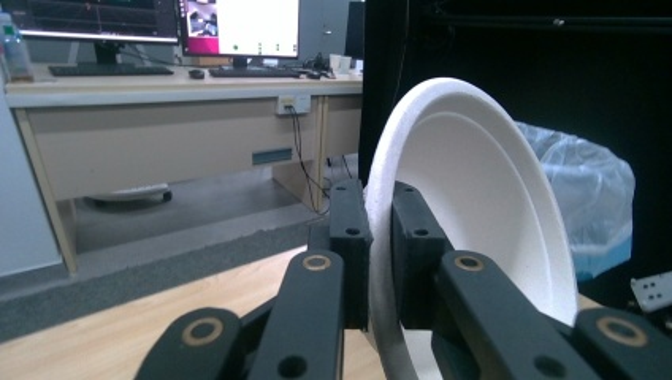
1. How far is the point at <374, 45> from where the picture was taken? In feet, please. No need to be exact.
approx. 5 feet
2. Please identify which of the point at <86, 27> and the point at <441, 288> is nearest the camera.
the point at <441, 288>
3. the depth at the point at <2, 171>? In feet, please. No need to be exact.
approx. 4 feet
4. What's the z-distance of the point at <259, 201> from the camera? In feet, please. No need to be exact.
approx. 7 feet
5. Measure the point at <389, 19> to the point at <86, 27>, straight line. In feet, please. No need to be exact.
approx. 4 feet
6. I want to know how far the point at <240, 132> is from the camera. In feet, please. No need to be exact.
approx. 5 feet
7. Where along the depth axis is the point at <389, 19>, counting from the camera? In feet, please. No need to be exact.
approx. 5 feet
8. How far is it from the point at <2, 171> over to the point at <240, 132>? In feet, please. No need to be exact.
approx. 3 feet
